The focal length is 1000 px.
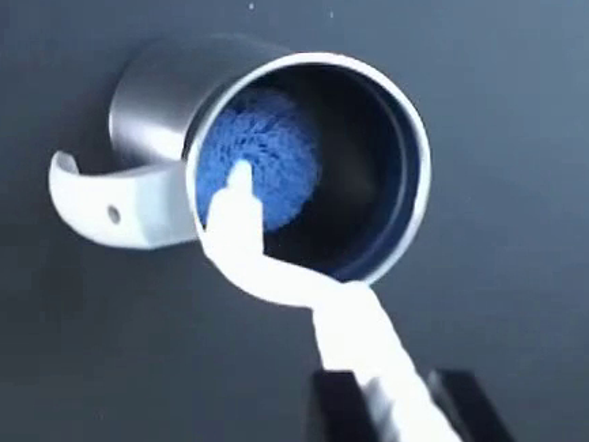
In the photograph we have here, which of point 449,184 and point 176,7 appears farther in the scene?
point 449,184

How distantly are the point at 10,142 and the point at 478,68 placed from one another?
269 millimetres

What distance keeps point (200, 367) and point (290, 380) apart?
0.186 ft

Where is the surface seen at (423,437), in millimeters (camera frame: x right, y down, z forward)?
(19, 31, 144)

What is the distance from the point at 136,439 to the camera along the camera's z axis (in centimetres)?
58.2

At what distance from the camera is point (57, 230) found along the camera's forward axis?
549 mm

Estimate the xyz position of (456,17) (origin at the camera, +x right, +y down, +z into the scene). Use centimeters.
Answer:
(9.0, -11.4, 58.9)

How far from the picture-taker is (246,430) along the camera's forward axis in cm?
60.0

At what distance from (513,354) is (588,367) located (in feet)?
0.179

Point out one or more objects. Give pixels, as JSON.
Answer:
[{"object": "flask", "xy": [166, 97]}, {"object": "blue brush", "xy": [354, 329]}]

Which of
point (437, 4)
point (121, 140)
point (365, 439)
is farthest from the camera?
point (437, 4)

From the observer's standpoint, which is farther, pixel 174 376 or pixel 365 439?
pixel 174 376

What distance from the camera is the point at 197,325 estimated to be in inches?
22.83

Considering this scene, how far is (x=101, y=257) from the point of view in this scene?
21.94 inches

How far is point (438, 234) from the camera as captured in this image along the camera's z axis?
61.1cm

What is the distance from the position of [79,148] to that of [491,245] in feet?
0.836

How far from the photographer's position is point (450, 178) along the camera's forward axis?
1.989ft

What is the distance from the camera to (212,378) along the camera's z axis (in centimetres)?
58.8
